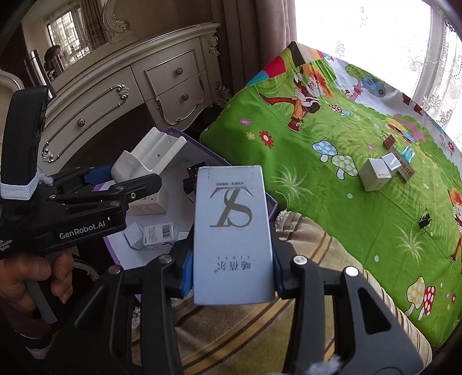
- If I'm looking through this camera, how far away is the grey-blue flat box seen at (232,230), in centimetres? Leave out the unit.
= 9.1
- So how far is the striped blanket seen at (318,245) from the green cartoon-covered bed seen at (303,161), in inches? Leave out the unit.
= 6.5
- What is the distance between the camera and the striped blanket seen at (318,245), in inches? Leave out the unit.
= 6.2
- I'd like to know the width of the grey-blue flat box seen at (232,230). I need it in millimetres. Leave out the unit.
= 40
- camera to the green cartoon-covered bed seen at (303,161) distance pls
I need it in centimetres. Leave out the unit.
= 28.7
